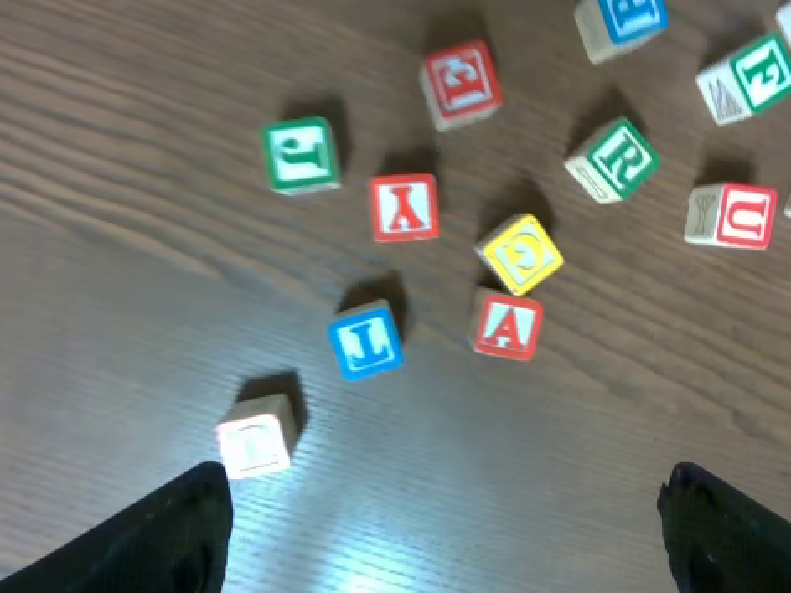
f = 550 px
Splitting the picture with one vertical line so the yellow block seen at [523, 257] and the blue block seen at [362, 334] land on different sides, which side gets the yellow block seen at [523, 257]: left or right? Right
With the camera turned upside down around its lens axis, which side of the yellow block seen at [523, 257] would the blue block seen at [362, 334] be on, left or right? Right
